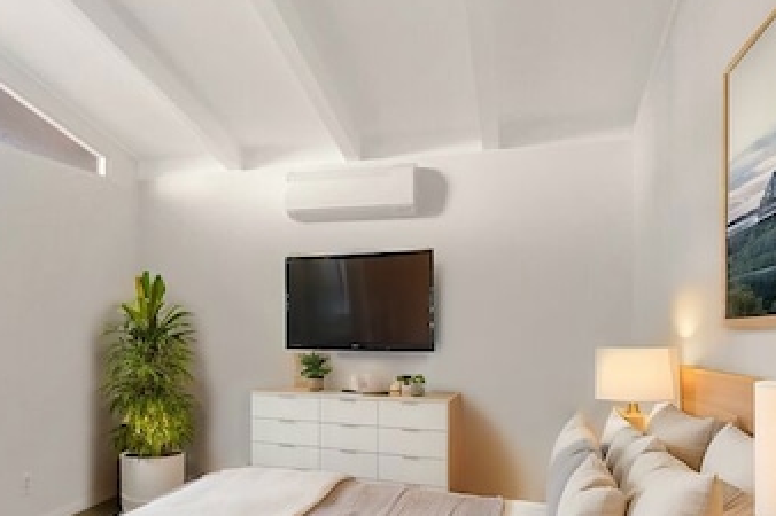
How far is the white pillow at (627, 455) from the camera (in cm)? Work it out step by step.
Opposite edges: (614, 479), (659, 441)
Physical size ≈ 19.5 cm
Size in pixels = √((659 - 614)² + (479 - 441)²) = 59 px
Focal length ≈ 670 px
Distance = focal length × physical size / size in pixels = 670 × 19.5 / 59 = 221.4 cm
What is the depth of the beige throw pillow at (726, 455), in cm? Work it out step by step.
Opposite edges: (730, 423), (730, 486)
Physical size ≈ 17.4 cm
Size in pixels = 486 - 423 = 63 px
Distance = focal length × physical size / size in pixels = 670 × 17.4 / 63 = 185.0 cm
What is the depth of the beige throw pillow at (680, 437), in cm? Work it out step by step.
Opposite edges: (650, 415), (709, 445)
Physical size ≈ 21.5 cm
Size in pixels = √((709 - 650)² + (445 - 415)²) = 66 px
Distance = focal length × physical size / size in pixels = 670 × 21.5 / 66 = 218.3 cm
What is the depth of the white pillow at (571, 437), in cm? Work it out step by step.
Opposite edges: (552, 445), (598, 444)
Physical size ≈ 17.7 cm
Size in pixels = √((598 - 552)² + (445 - 444)²) = 46 px
Distance = focal length × physical size / size in pixels = 670 × 17.7 / 46 = 257.8 cm
